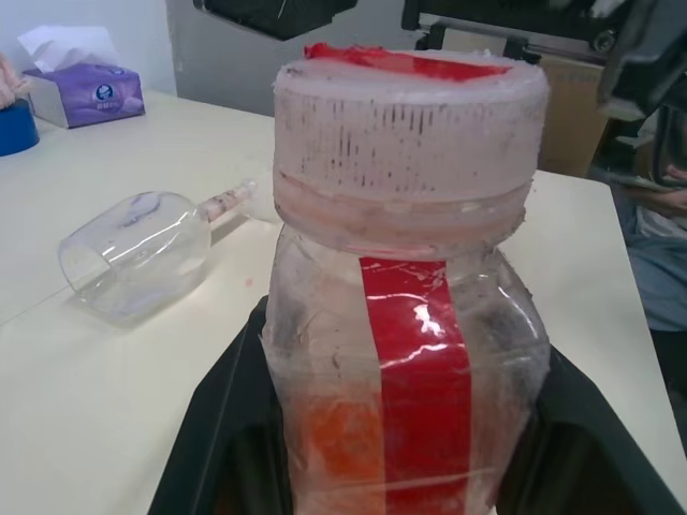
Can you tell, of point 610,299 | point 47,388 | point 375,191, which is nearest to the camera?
point 375,191

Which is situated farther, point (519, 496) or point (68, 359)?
point (68, 359)

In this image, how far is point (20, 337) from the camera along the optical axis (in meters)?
0.257

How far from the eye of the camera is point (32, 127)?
0.523 m

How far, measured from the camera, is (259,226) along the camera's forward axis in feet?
1.261

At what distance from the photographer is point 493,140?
0.186ft

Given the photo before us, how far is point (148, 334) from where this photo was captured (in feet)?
0.877

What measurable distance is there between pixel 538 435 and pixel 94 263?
0.262 metres

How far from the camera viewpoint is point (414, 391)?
2.23 inches

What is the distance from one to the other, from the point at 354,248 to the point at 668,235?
1097 millimetres

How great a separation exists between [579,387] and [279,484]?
0.157 feet

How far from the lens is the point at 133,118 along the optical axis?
25.50 inches

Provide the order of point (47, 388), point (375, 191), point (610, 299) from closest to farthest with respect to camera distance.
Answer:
point (375, 191) < point (47, 388) < point (610, 299)

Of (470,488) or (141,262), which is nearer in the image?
(470,488)

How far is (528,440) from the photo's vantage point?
62mm

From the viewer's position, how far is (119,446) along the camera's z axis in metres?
0.204

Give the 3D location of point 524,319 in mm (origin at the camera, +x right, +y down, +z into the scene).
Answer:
(27, 9, 63)

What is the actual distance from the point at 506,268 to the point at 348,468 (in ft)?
0.127

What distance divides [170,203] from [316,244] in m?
0.248

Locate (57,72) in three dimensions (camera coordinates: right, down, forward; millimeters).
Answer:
(-392, -259, 575)

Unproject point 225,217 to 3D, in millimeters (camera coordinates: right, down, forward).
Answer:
(-109, -40, 393)
